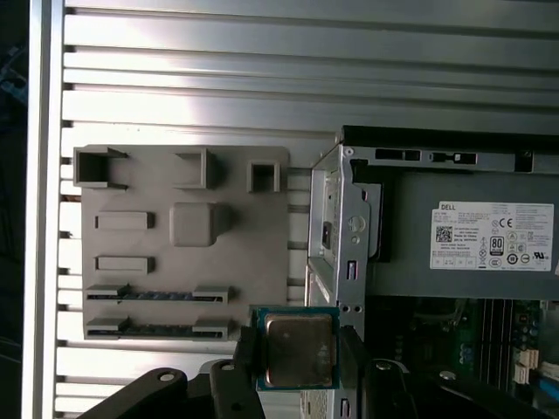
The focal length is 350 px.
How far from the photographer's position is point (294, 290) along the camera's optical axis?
37.4 cm

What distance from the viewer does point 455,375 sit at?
105mm

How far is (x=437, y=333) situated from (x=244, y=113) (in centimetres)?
30.8

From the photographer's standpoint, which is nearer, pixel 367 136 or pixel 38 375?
pixel 367 136

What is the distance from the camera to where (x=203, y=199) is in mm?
363

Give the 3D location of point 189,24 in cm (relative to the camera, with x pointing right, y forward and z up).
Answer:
(-9.6, 36.4, 20.2)

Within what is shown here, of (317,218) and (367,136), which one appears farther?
(317,218)

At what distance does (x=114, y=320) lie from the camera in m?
0.358

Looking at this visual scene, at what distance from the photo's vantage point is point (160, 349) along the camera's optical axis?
1.236 feet

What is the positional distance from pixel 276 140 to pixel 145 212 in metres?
0.156

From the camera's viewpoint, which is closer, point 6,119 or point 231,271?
point 231,271

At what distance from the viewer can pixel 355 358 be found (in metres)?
0.122

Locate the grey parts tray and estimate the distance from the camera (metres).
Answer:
(184, 236), 0.226 metres

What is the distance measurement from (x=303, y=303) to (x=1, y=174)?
1281 mm

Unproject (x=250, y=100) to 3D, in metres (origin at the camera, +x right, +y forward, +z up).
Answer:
(-0.031, 0.367, 0.121)

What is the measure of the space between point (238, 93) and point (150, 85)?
9.5cm

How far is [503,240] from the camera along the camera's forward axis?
21.5cm

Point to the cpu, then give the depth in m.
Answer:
[297,350], 0.152 m

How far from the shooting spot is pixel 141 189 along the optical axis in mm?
363
